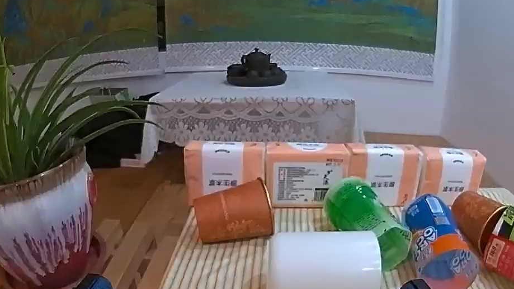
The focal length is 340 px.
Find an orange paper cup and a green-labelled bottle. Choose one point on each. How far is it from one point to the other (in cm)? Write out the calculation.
Orange paper cup: pixel (235, 212), depth ≈ 38.2 cm
Green-labelled bottle: pixel (367, 216), depth ≈ 35.5 cm
Difference across the image ≈ 14.3 cm
Depth difference = 38.2 - 35.5 = 2.7 cm
Total distance = √(difference across the image² + depth difference²) = √(14.3² + 2.7²) = 14.6 cm
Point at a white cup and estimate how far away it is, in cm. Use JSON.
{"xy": [325, 270], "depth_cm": 27.3}
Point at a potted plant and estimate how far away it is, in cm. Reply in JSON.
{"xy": [31, 214], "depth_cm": 27.1}
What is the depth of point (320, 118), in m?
1.11
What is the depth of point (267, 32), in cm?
166.3
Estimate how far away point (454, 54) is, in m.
1.57
